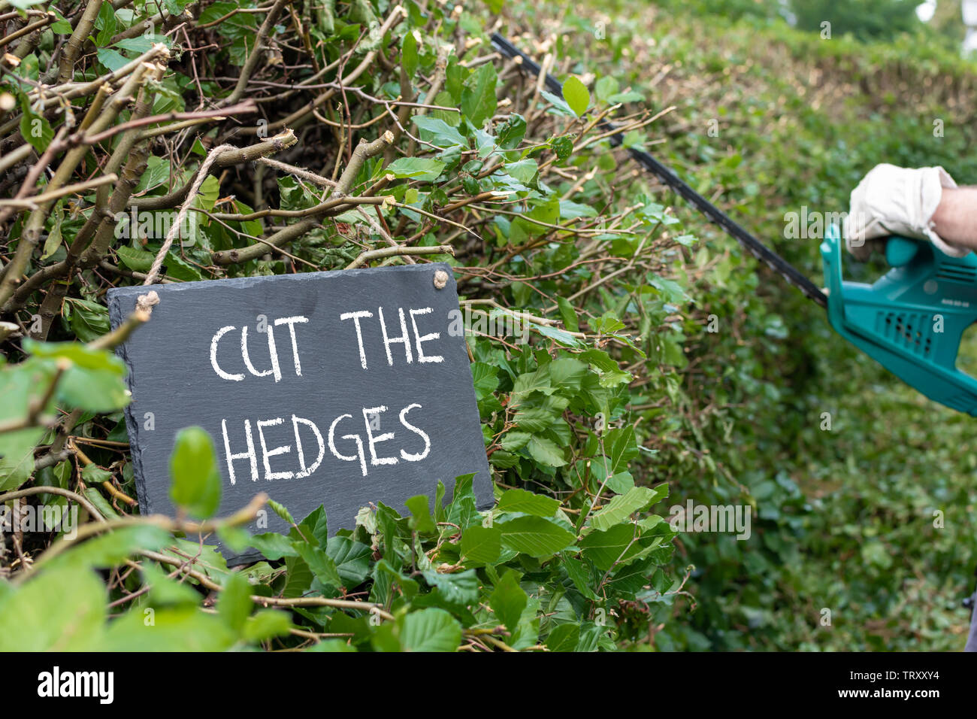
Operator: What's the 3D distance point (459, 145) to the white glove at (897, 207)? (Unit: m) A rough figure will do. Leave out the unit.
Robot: 0.60
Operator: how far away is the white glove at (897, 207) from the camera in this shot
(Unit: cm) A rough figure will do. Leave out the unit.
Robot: 124
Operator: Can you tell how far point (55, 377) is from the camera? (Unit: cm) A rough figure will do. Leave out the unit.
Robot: 52
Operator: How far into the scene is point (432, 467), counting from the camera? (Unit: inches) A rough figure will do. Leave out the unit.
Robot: 33
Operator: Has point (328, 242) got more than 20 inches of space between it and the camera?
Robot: Yep
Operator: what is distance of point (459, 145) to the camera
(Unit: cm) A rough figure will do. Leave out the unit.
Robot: 87
